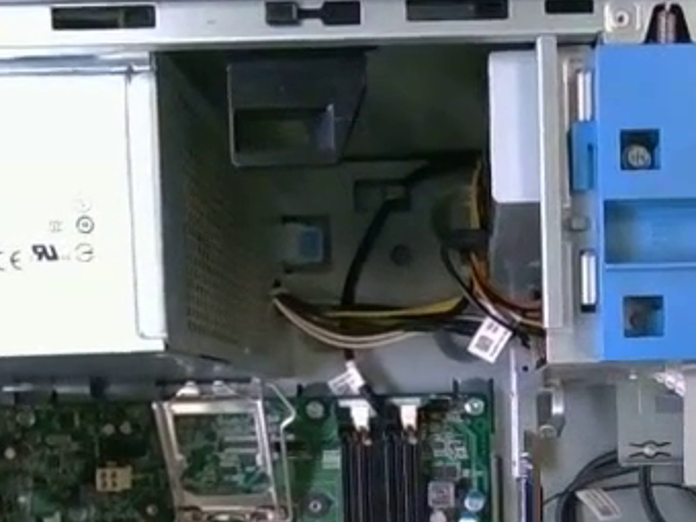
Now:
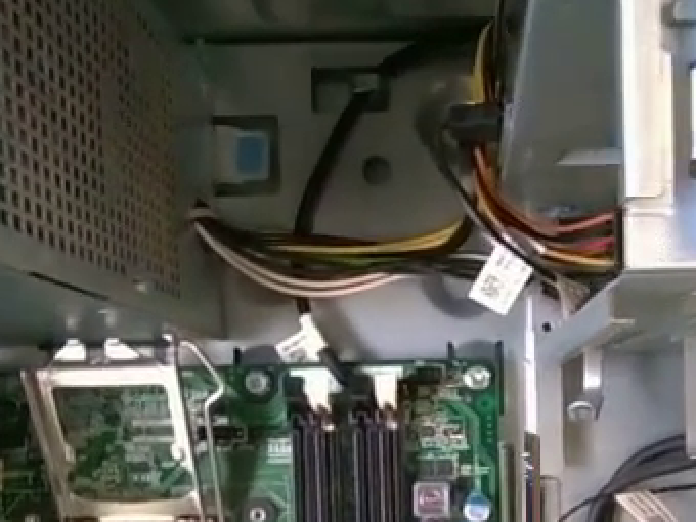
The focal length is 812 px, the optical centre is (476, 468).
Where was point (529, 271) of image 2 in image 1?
[510, 332]
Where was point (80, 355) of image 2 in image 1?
[195, 393]
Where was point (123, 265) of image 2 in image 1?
[237, 338]
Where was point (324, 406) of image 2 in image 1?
[364, 427]
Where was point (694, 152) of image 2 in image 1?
[583, 300]
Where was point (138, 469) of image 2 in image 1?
[228, 472]
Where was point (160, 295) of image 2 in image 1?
[256, 354]
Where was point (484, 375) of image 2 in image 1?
[479, 404]
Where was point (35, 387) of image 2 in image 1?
[162, 415]
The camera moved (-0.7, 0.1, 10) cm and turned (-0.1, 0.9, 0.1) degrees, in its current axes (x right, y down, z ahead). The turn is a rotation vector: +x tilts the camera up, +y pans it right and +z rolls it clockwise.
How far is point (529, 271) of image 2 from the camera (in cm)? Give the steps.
In image 1: (510, 332)
Lens distortion: small
Without the rotation = (510, 332) rotated by (0.1, -0.9, -0.1) degrees = (497, 331)
Parallax in y = 331 - 271 = 60 px
Pixels from centre = 331 - 468 = -137 px
Depth = (focal length * move down - pixels from centre * move ahead) / parallax = (812 * 0.1 - (-137) * 10) / 60 = (81.2 - (-1370)) / 60 = 1451.2 / 60 = 24.2 cm
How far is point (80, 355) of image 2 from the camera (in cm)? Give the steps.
In image 1: (195, 393)
Lens distortion: small
Without the rotation = (195, 393) rotated by (0.1, -0.9, -0.1) degrees = (180, 392)
Parallax in x = 180 - 80 = 100 px
Pixels from centre = 180 - 476 = -296 px
Depth = (focal length * move right - pixels from centre * move ahead) / parallax = (812 * (-0.7) - (-296) * 10) / 100 = (-568.4 - (-2960)) / 100 = 2391.6 / 100 = 23.9 cm
